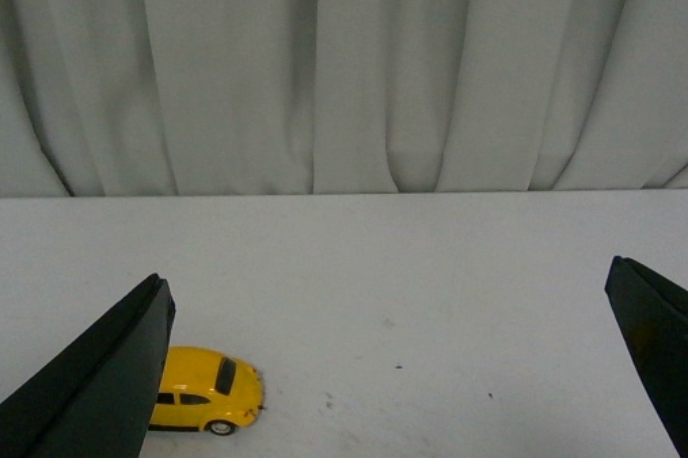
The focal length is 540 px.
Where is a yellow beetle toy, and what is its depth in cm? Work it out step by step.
Location: (206, 392)
Edge pixels: (205, 430), (212, 349)
Apparent span = √((212 − 205)² + (430 − 349)²) = 81 px
True span ≈ 5.1 cm
Distance = focal length × true span ÷ apparent span = 540 × 5.1 ÷ 81 = 34.0 cm
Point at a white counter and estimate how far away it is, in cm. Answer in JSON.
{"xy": [498, 274], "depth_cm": 48.4}
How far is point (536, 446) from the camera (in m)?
0.346
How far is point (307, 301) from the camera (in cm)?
45.9
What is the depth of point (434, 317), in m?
0.441
